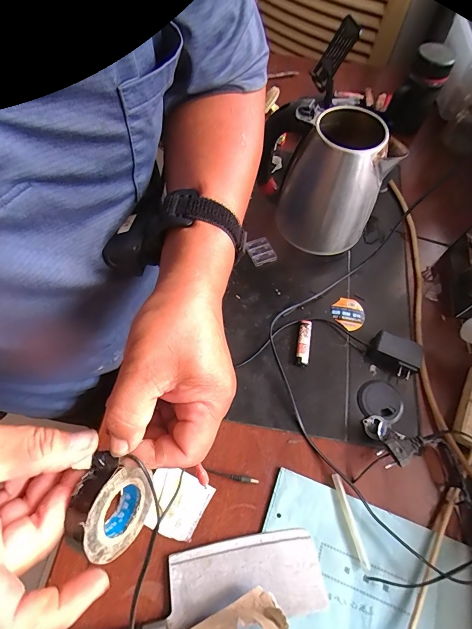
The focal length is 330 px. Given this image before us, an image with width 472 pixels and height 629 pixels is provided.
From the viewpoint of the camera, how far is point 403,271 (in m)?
0.598

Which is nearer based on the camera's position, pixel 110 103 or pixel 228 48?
pixel 110 103

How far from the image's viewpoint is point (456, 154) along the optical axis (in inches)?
26.27

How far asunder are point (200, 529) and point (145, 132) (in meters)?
0.435

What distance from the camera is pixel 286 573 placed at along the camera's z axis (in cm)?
38.7

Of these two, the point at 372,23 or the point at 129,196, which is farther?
the point at 372,23

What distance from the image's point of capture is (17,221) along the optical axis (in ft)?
0.668

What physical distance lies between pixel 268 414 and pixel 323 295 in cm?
22.3

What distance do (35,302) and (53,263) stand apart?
3.4 centimetres

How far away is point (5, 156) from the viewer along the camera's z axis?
0.174 meters

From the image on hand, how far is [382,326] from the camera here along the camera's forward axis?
1.724 ft

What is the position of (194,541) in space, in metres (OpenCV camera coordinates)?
(-0.051, 0.279, 0.402)

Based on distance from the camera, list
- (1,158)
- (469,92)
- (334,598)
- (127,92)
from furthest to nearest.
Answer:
(469,92), (334,598), (127,92), (1,158)

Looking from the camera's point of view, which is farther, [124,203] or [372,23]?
[372,23]

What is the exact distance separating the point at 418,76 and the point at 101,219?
2.443ft

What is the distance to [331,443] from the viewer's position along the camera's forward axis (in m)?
0.457

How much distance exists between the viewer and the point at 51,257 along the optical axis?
0.785 feet

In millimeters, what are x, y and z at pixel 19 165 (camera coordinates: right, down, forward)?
(-120, -83, 182)

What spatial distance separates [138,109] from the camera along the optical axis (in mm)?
206

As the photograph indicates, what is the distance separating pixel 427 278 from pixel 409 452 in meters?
0.334

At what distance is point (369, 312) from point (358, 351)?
7.1 centimetres

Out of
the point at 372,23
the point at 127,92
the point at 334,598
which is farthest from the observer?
the point at 372,23

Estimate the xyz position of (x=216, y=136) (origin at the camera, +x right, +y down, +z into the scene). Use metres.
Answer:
(-0.016, -0.143, 0.264)
